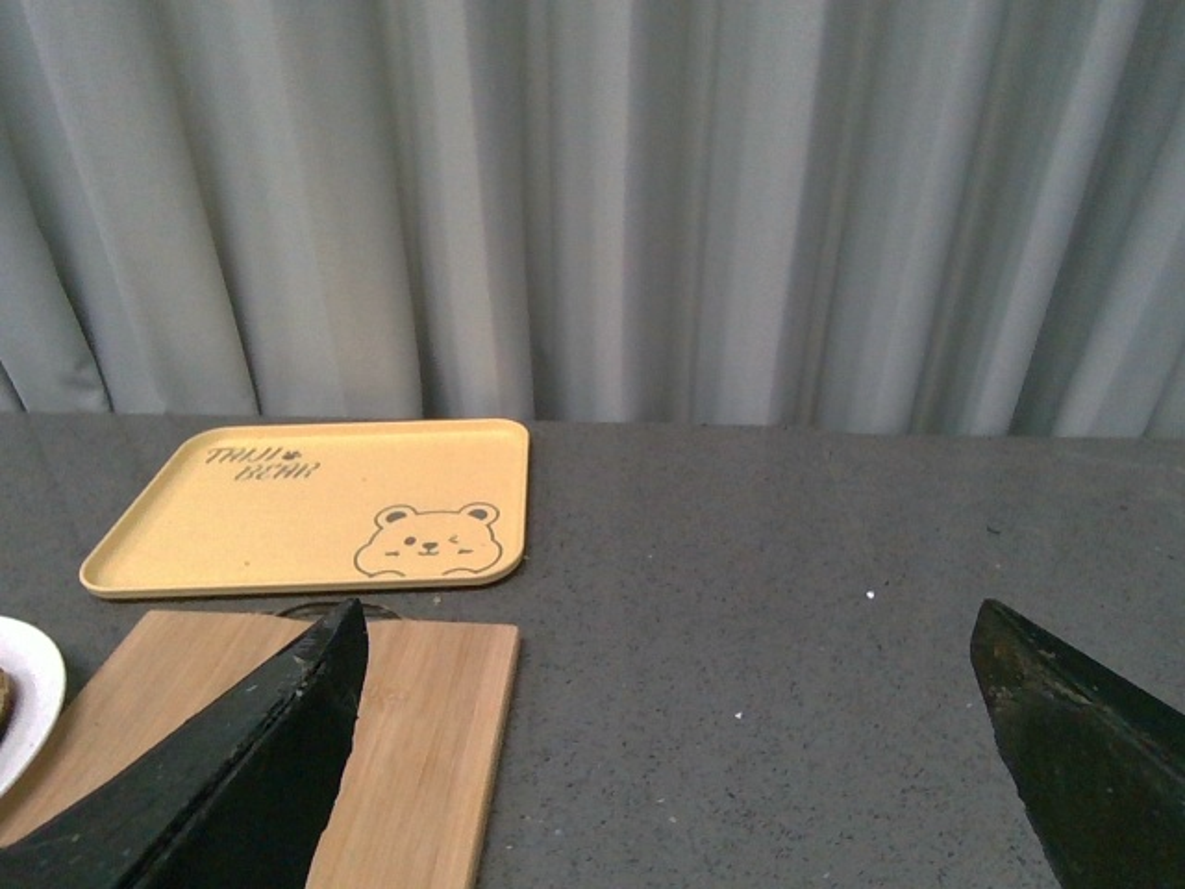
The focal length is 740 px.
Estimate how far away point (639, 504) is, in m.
0.60
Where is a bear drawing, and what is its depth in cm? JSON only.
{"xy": [417, 545], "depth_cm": 55.3}
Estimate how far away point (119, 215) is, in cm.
61.3
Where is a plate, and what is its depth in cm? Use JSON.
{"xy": [30, 658], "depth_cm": 41.8}
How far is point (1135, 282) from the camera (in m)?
0.62
